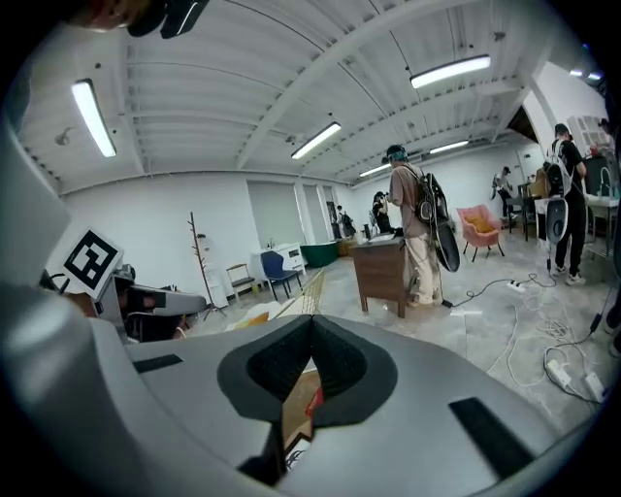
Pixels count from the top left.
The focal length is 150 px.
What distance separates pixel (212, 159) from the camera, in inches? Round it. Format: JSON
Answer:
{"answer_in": 94}
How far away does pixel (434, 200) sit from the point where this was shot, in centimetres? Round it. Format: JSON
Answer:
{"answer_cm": 96}
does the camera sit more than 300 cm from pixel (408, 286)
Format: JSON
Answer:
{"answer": false}
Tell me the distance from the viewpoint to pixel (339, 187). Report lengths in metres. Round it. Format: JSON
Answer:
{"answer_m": 4.92}
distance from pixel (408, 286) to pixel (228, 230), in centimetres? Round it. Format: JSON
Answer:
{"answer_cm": 307}
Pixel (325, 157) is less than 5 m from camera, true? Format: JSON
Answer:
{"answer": true}
